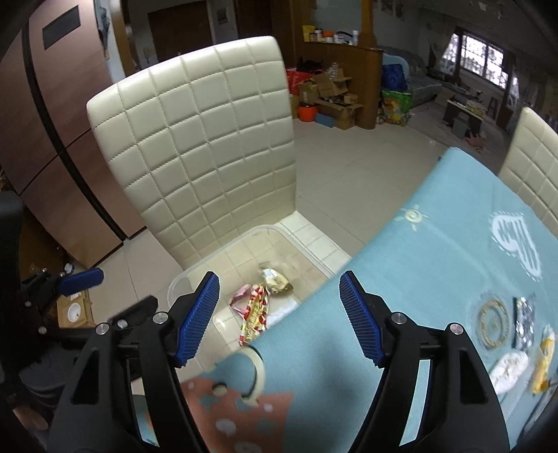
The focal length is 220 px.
From the camera, how far is the blue tablecloth located at (436, 261)? Tell me briefly. Answer: I'd say 0.196 meters.
How far is the gold snack packet located at (276, 279) from me, looking through this camera? Tell me briefly. Answer: Around 0.490 meters.
What's the camera's distance to the spot at (238, 243)? Tell me briefly. Answer: About 0.427 meters from the camera.
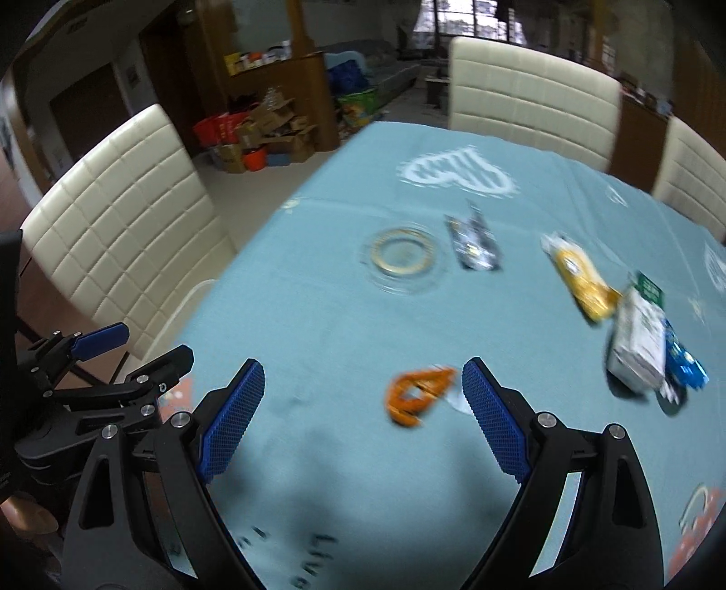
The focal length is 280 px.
From the camera, how far is the yellow wrapper located at (582, 282)? Tell me briefly. Answer: I'd say 0.201 meters.
How far is the blue tablecloth located at (317, 317) from me, looking through this camera? Tell me briefly. Answer: Around 0.238 meters.
What's the camera's distance to the silver wrapper located at (474, 240)? Tell me briefly. Answer: About 0.259 meters from the camera.
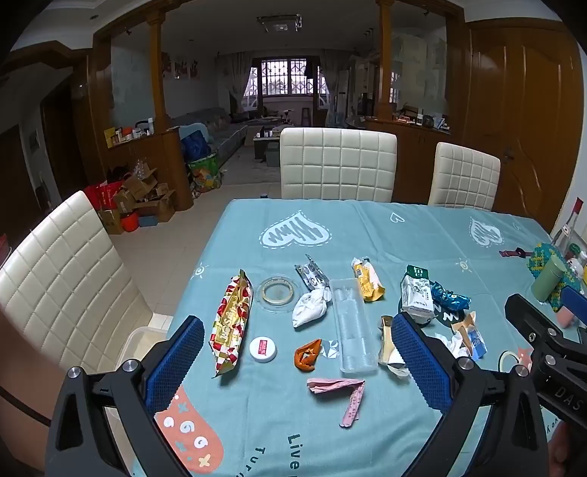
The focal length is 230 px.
From the camera, how far is the crumpled white bag located at (310, 310)? Tell me briefly. Answer: I'd say 0.353 meters.
How far is the table located at (373, 227) from me, looking through this camera? Tell me briefly. Answer: Around 0.576 meters.
What's the camera's distance to the pink paper strip located at (354, 403)? Tell me briefly. Answer: About 0.227 meters from the camera.
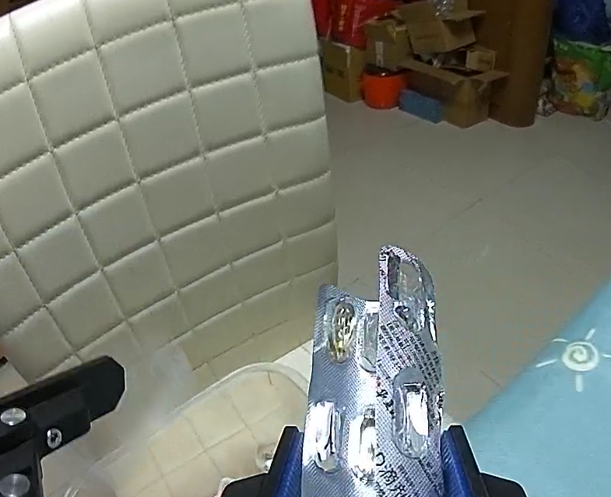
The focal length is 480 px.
From the camera, how far is the spot at (504, 475)? Tell me briefly. Answer: I'd say 0.195 meters.
How far is the silver blister pack located at (380, 391) from me, looking through this camera? Tell me briefly. Answer: Around 0.113 meters.
What's the camera's distance to the spot at (521, 59)? Tell me briefly. Answer: About 1.867 meters from the camera.
